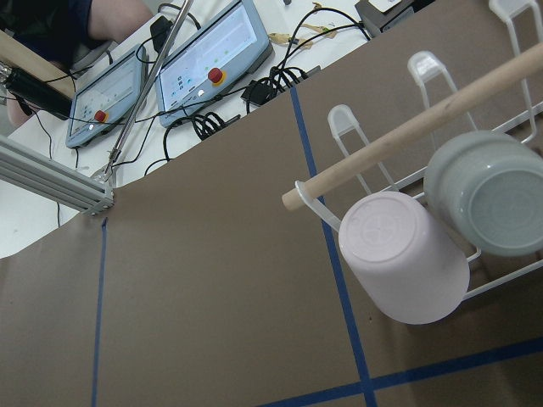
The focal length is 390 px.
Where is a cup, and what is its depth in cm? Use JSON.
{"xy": [408, 264], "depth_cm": 22.7}
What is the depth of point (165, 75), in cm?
93.3
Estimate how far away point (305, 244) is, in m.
0.457
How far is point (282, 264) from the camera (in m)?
0.463
